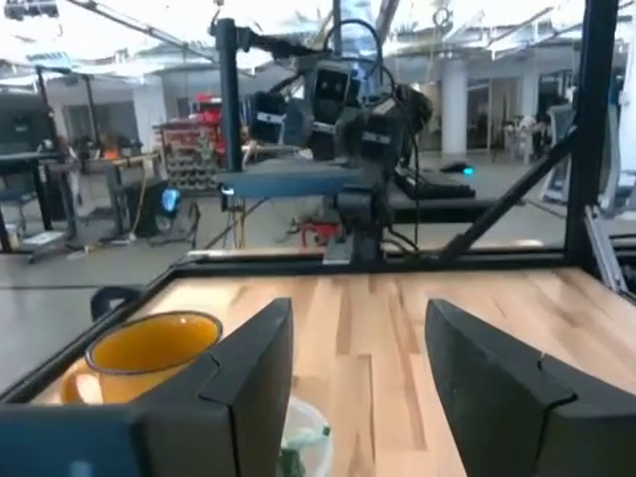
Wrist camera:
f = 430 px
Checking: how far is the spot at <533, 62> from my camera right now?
3.357 m

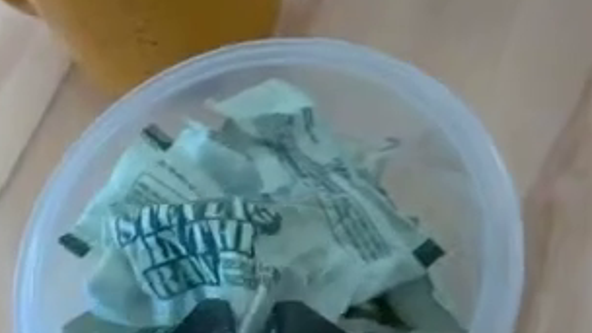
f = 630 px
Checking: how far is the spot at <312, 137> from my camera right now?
0.132 m

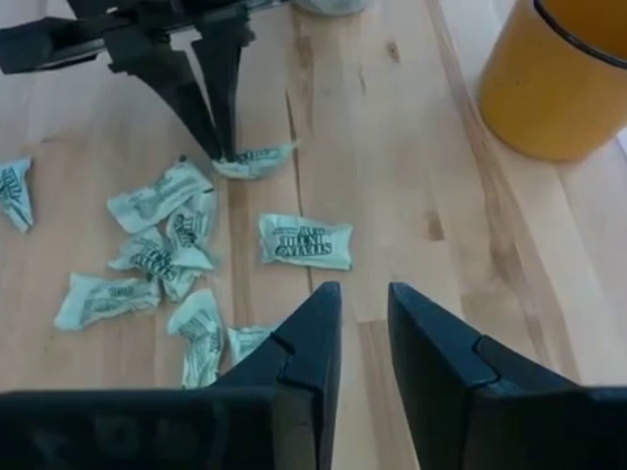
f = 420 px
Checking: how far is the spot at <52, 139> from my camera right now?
0.285 m

